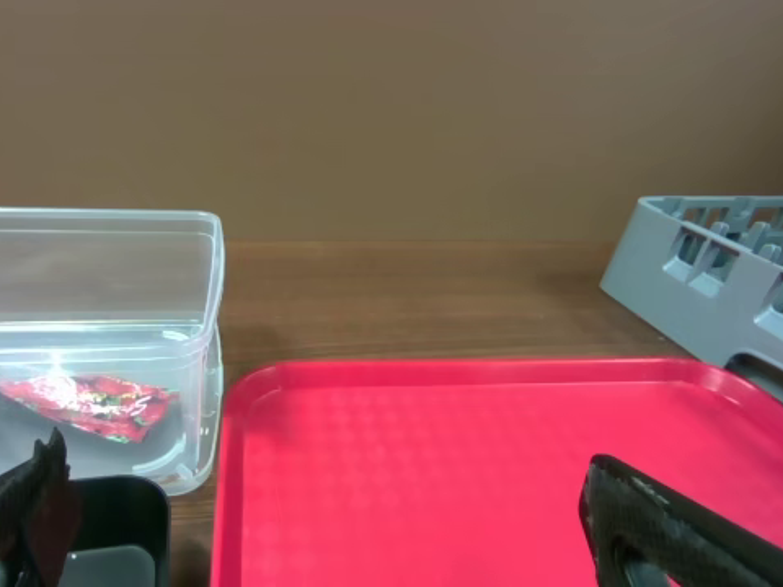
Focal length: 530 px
How far must I translate sideways so my jaws align with the black tray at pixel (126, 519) (inches)? Return JSON. Positive means right.

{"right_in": -4.0}

how much further forward from the jaw tips to the black tray
Answer in inches. Return JSON.

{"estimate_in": 4.6}

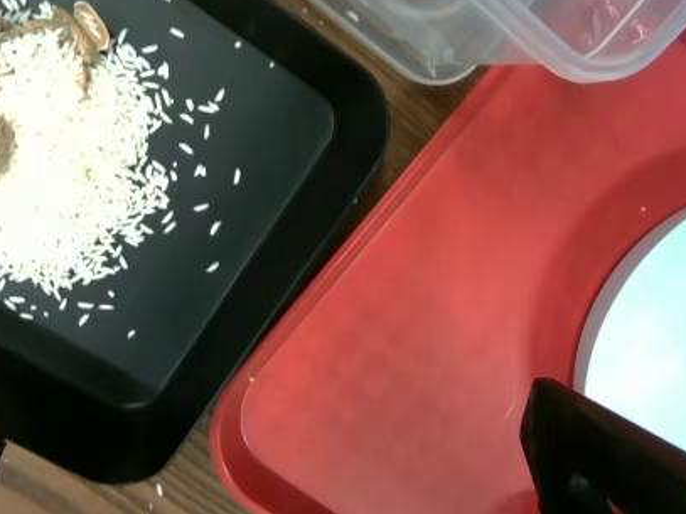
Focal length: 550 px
How far must I translate sideways so my jaws align with the black tray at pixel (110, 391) (inches)? Return JSON. Count right as positive.

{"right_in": -2.7}

how much further forward from the jaw tips to the black tray
Answer in inches. Return JSON.

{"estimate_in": 4.5}

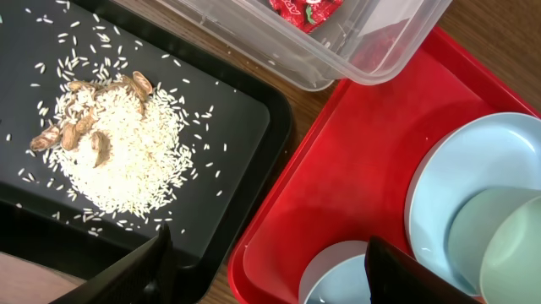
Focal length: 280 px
How far must I translate sideways so my jaws align with the black tray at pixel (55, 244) (inches)? Return JSON. Positive means right.

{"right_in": -6.5}

how much further forward from the jaw tips to the bowl at pixel (335, 279)
Answer in inches. Return JSON.

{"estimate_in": 4.6}

